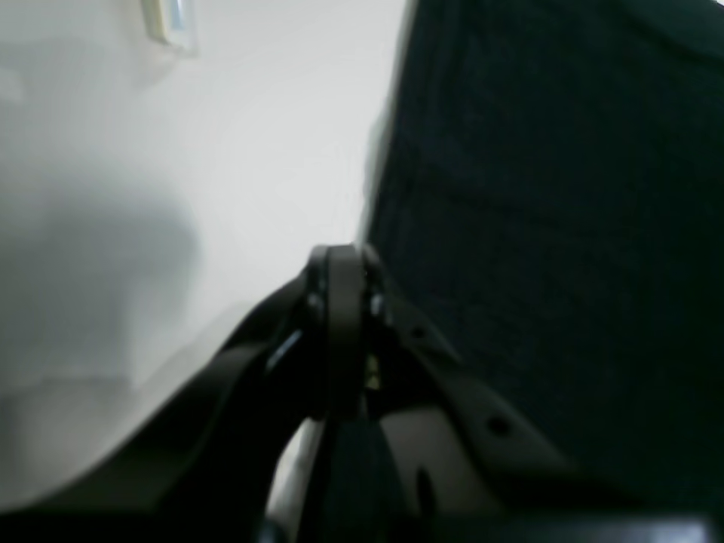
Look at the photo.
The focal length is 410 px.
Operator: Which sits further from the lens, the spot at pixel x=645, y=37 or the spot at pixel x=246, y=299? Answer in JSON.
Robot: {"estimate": "spot at pixel x=645, y=37"}
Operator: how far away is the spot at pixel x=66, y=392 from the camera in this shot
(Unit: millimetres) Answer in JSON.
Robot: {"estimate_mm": 167}
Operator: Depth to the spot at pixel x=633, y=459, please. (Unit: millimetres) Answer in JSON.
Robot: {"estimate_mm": 192}
